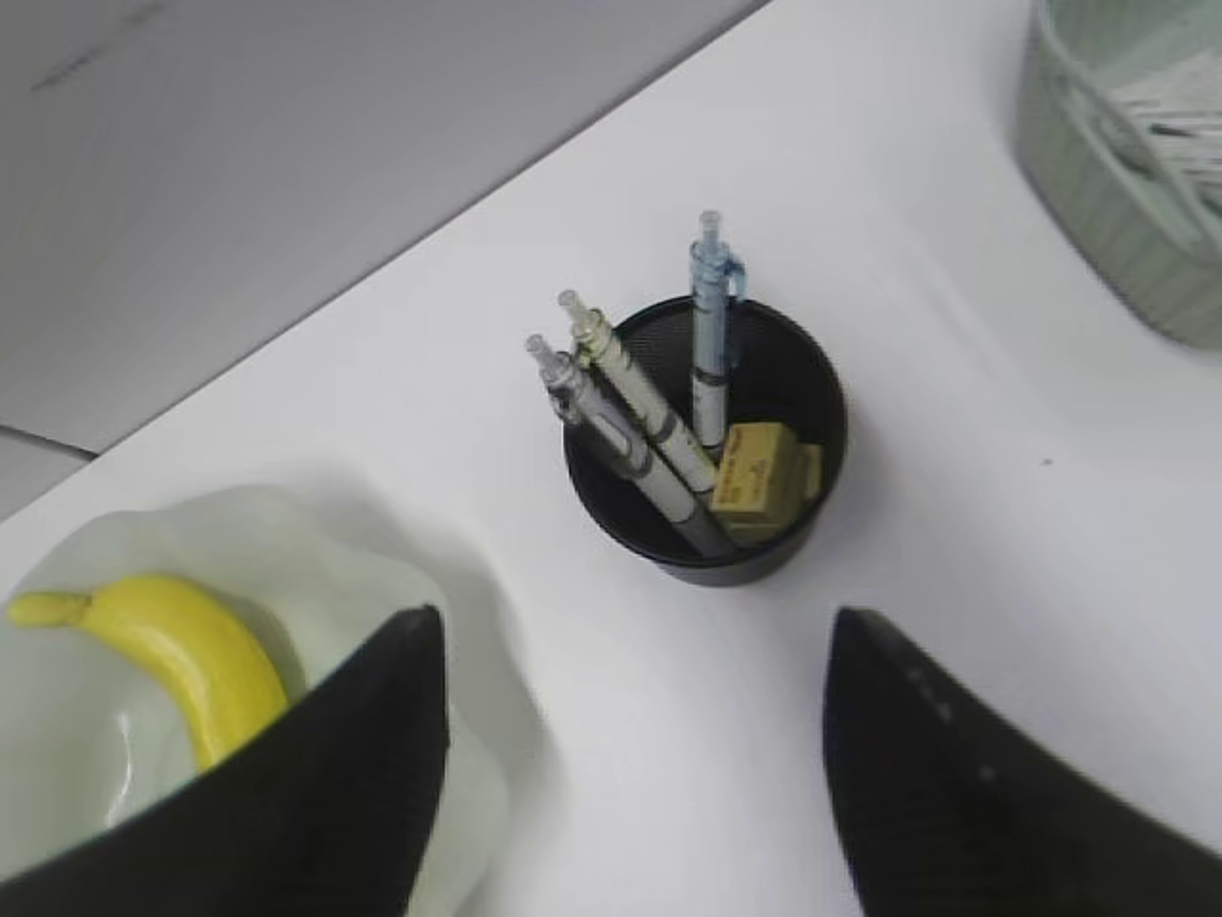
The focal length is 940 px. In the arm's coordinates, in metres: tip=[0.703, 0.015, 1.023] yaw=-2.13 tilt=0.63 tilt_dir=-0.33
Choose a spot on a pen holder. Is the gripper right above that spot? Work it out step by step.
Pen holder: at (783, 381)
Spot straight below the gripper: (725, 673)
Gap right in the picture ≈ 0.024 m
Gap up in the picture ≈ 0.090 m
Picture right, in the arm's axes = (cos(yaw), sin(yaw)) = (cos(-2.13), sin(-2.13)) = (-0.531, -0.848)
Picture up, in the arm's axes = (-sin(yaw), cos(yaw)) = (0.848, -0.531)
Move = gap right * picture right + gap up * picture up = 0.024 * (-0.531, -0.848) + 0.090 * (0.848, -0.531) = (0.064, -0.068) m
Target = tip + move = (0.703, 0.015) + (0.064, -0.068) = (0.767, -0.053) m
Distance to move = sqrt(0.064^2 + (-0.068)^2) = 0.093 m
Lined up (within 0.02 m)? 0.093 >= 0.02, so no
